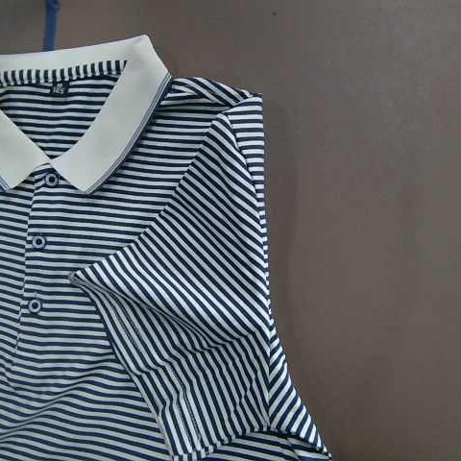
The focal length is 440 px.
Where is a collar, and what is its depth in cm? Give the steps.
Location: (2, 148)
Edges: (53, 51), (70, 183)
Apparent span = √((70 − 53)² + (183 − 51)²) = 133 px
Physical span ≈ 11.0 cm
Depth = focal length × physical span / apparent span = 440 × 11.0 / 133 = 36.4 cm
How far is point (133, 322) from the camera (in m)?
0.324
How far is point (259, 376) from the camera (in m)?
0.297
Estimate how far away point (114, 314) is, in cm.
32.9
